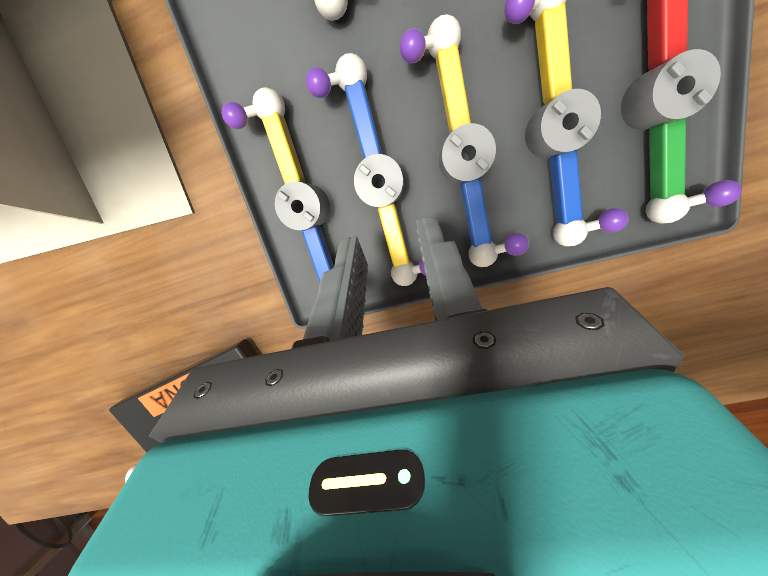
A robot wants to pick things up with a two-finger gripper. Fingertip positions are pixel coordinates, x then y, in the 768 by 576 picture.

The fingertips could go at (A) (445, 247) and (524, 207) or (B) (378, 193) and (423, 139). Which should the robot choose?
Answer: A

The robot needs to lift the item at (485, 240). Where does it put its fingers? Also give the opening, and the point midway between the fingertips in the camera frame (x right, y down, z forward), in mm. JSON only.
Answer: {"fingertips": [[445, 210], [496, 190]], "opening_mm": 36, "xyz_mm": [61, -61, 192]}

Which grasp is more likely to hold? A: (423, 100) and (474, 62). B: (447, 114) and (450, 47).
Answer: A

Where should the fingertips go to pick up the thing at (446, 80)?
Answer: [[420, 102], [478, 61]]

